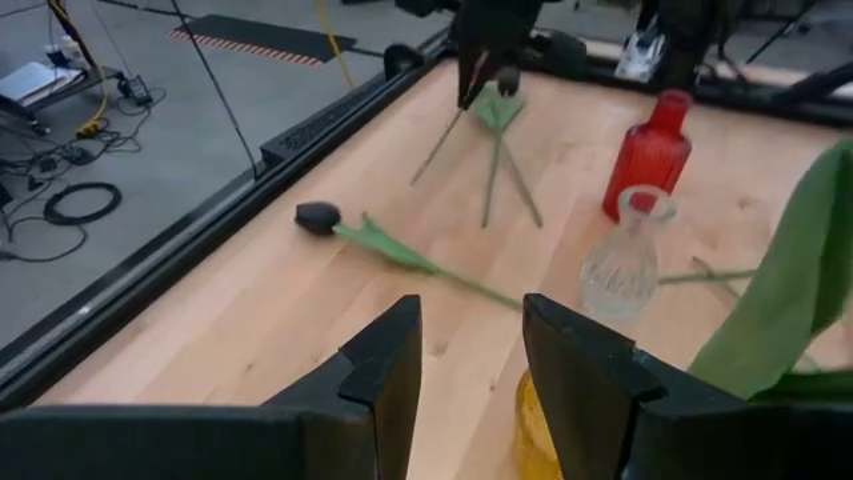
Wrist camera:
The lateral correction needed for the yellow vase is to the right.
Ignoring sideways offset, the yellow vase is ahead of the fingertips along the gripper's pointing direction by 4 inches.
